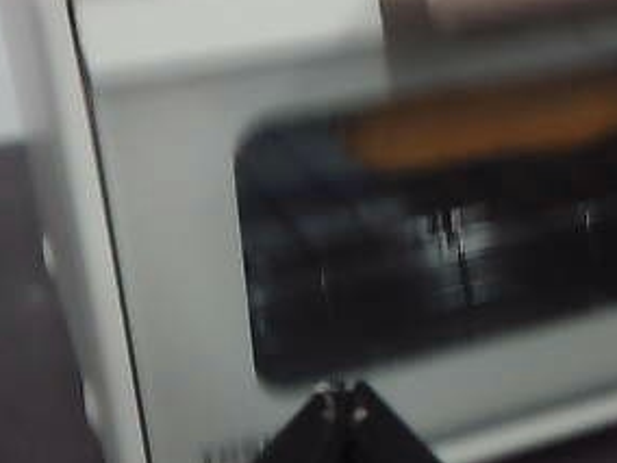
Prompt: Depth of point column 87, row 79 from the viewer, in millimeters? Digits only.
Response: 225

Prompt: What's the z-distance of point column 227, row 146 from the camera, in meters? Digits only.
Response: 0.246

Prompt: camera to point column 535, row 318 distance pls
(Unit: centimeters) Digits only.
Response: 31.1

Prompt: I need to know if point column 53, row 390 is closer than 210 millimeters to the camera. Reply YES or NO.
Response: NO

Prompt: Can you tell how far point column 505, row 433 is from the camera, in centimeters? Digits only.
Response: 32.3

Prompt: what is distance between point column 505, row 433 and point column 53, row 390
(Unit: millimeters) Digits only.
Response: 205

